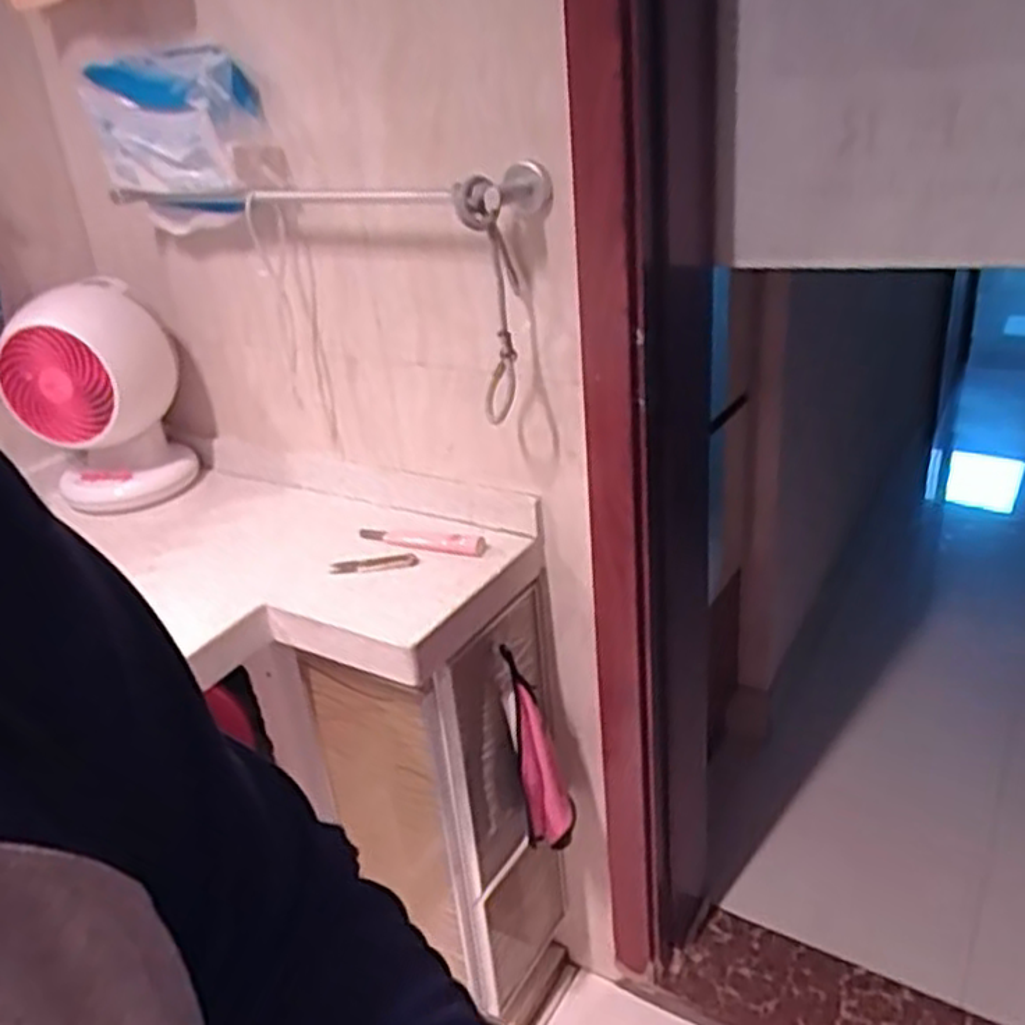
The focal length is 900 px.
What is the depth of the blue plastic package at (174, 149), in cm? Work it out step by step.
Edge pixels: (95, 133), (271, 133)
Actual span ≈ 19.1 cm
Apparent span = 271 − 95 = 176 px
Depth = focal length × actual span / apparent span = 900 × 19.1 / 176 = 97.7 cm
